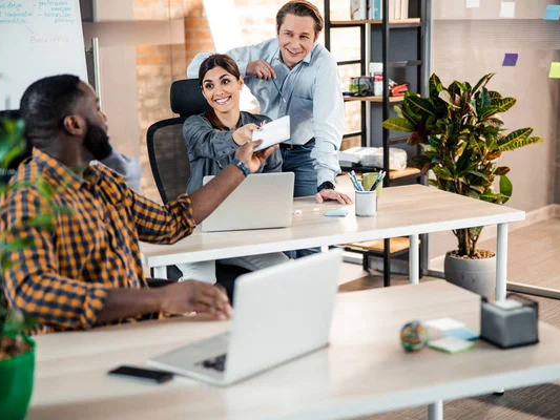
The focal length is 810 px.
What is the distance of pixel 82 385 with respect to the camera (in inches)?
61.3

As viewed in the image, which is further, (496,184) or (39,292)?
(496,184)

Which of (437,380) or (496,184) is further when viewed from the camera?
(496,184)

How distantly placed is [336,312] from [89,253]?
617mm

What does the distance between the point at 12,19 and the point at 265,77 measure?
1.59 meters

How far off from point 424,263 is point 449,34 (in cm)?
141

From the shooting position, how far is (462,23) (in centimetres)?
469

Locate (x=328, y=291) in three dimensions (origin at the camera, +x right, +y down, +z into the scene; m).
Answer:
(0.10, 0.16, 1.60)

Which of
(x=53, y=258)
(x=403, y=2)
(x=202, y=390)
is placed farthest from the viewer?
(x=403, y=2)

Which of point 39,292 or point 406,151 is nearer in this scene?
point 39,292

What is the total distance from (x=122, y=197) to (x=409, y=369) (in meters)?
0.97

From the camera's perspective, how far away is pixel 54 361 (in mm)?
1679

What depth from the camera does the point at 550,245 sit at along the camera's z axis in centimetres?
459

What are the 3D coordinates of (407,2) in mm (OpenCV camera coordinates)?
(738, -1204, 4671)

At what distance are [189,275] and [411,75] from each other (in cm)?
249

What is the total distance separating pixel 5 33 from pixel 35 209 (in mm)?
2843

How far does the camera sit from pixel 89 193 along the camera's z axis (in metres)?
2.04

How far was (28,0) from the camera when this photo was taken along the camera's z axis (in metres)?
4.42

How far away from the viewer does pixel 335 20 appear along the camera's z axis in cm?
495

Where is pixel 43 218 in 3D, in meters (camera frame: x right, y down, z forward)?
(-0.39, 0.01, 1.33)

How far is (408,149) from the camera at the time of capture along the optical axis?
16.4ft

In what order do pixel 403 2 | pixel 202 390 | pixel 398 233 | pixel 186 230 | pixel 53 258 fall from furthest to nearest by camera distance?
1. pixel 403 2
2. pixel 398 233
3. pixel 186 230
4. pixel 53 258
5. pixel 202 390

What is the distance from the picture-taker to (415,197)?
11.2 ft
